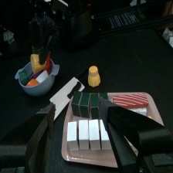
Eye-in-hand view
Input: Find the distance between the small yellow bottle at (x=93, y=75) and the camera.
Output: The estimated depth of the small yellow bottle at (x=93, y=75) from the camera is 37.3 cm.
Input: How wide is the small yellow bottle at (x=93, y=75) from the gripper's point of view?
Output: The width across the small yellow bottle at (x=93, y=75) works out to 3.6 cm.
